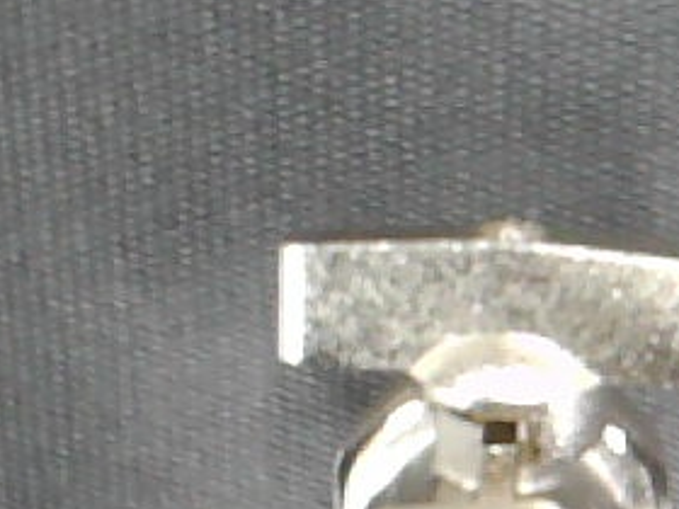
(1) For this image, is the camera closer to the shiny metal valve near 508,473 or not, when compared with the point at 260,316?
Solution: Yep
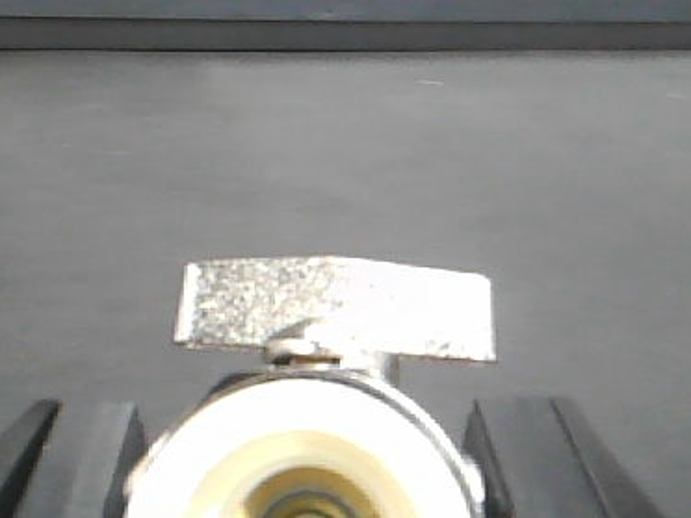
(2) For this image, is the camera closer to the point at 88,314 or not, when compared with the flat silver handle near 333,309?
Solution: Nope
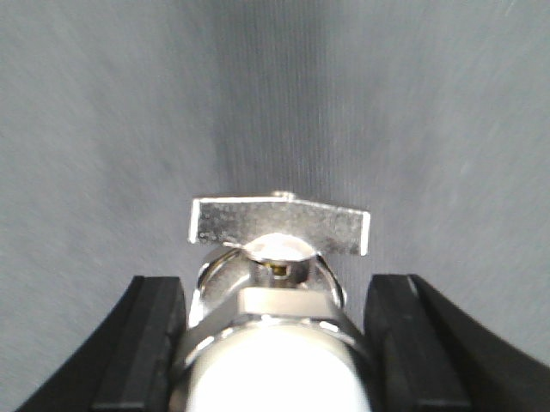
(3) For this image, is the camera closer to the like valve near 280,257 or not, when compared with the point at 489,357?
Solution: Nope
